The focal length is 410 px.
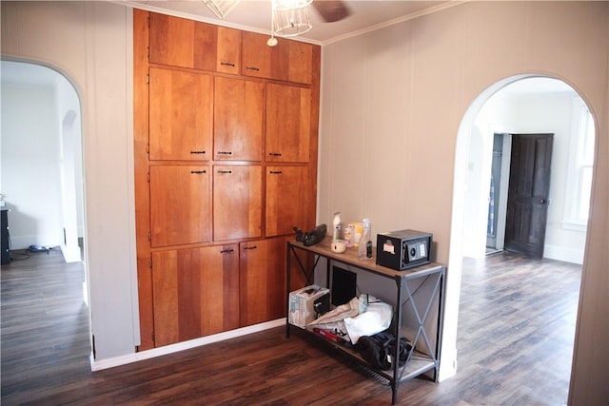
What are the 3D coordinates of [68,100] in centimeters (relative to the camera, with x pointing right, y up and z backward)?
(-293, 128, -506)

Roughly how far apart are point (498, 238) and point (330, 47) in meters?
5.14

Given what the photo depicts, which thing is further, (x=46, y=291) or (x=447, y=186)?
(x=46, y=291)

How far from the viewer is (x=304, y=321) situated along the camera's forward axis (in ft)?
11.3

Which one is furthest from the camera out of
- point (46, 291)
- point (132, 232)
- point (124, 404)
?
point (46, 291)

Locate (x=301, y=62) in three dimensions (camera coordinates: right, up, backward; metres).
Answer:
(-0.03, 1.28, -3.70)

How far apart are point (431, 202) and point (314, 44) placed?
6.13 ft

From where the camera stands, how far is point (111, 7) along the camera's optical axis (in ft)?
9.30

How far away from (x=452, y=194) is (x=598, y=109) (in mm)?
958

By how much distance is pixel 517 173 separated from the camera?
6.91 meters

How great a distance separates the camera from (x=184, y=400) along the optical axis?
267cm

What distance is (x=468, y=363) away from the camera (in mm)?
3211

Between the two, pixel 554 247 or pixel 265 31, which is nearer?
pixel 265 31

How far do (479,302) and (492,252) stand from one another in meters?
2.75

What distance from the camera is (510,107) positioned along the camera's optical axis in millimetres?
6887

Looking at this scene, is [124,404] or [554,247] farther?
[554,247]

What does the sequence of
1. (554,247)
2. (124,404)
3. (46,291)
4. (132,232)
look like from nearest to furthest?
1. (124,404)
2. (132,232)
3. (46,291)
4. (554,247)

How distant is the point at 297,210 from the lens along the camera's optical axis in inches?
151

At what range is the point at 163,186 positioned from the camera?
3.14 meters

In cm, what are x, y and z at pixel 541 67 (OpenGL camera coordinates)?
(135, 77, -231)

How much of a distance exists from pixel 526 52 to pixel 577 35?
262mm

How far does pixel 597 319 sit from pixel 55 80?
702cm

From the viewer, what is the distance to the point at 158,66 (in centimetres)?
304
